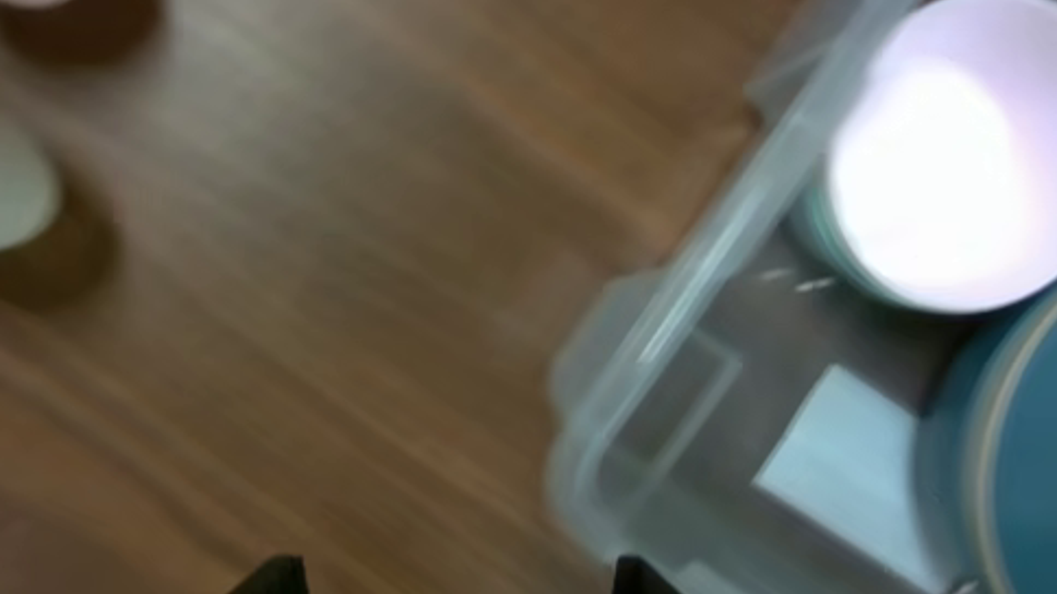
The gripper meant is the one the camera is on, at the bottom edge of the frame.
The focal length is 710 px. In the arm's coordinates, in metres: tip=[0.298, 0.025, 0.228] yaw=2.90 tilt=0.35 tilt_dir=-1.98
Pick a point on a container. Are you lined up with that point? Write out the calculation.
Container: at (741, 378)
Going straight down, the gripper lands at: (430, 353)
Error right in the image: about 0.152 m
Error up in the image: about -0.011 m
Image right, in the arm's axes = (cos(yaw), sin(yaw)) = (cos(2.90), sin(2.90)) = (-0.971, 0.239)
Image up, in the arm's axes = (-sin(yaw), cos(yaw)) = (-0.239, -0.971)
Move = error right * image right + error up * image up = 0.152 * (-0.971, 0.239) + (-0.011) * (-0.239, -0.971) = (-0.145, 0.047) m
New position = tip + move = (0.298, 0.025) + (-0.145, 0.047) = (0.153, 0.072) m
Distance to move = sqrt((-0.145)^2 + 0.047^2) = 0.152 m
Lined up (within 0.02 m)? 0.152 >= 0.02, so no
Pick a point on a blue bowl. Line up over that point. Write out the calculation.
Blue bowl: at (1042, 426)
Going straight down, the gripper lands at: (430, 353)
Error right in the image: about 0.287 m
Error up in the image: about -0.029 m
Image right, in the arm's axes = (cos(yaw), sin(yaw)) = (cos(2.90), sin(2.90)) = (-0.971, 0.239)
Image up, in the arm's axes = (-sin(yaw), cos(yaw)) = (-0.239, -0.971)
Move = error right * image right + error up * image up = 0.287 * (-0.971, 0.239) + (-0.029) * (-0.239, -0.971) = (-0.272, 0.097) m
New position = tip + move = (0.298, 0.025) + (-0.272, 0.097) = (0.026, 0.122) m
Distance to move = sqrt((-0.272)^2 + 0.097^2) = 0.289 m
Lined up to begin with (within 0.02 m)? 0.289 >= 0.02, so no
